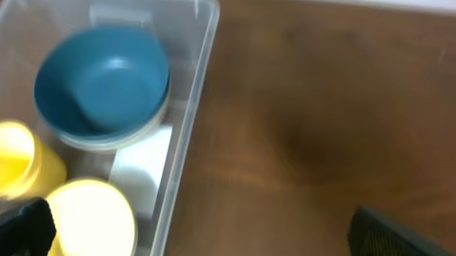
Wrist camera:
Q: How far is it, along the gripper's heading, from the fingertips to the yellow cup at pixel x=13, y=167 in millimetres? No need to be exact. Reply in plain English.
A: It's 230mm.
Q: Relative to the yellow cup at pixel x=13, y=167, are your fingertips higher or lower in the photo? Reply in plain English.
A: The fingertips are lower in the photo.
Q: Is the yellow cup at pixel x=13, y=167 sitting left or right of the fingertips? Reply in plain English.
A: Left for the yellow cup at pixel x=13, y=167.
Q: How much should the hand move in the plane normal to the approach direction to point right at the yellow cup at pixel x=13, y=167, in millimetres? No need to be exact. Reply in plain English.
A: It's 217mm to the left and 136mm down.
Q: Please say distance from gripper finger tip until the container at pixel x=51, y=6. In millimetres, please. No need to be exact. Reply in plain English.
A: 417mm from the fingertips.
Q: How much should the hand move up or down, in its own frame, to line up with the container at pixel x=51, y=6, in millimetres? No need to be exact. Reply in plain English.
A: The gripper should go 32mm up.
